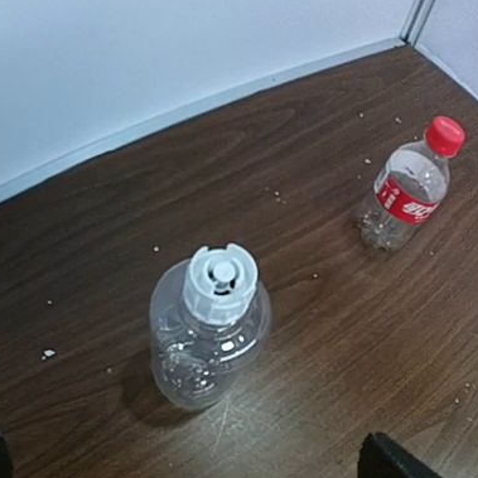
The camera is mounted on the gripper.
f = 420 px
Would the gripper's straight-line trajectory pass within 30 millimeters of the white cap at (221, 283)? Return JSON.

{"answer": true}

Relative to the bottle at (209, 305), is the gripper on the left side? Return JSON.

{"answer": true}

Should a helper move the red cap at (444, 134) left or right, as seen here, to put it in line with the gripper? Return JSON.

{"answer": "left"}

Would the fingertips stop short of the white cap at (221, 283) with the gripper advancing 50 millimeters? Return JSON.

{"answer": true}

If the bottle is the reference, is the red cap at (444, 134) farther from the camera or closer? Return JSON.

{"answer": "farther"}

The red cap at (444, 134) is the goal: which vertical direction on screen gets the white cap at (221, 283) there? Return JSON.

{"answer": "up"}

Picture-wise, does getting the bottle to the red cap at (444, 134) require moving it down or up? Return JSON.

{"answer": "up"}

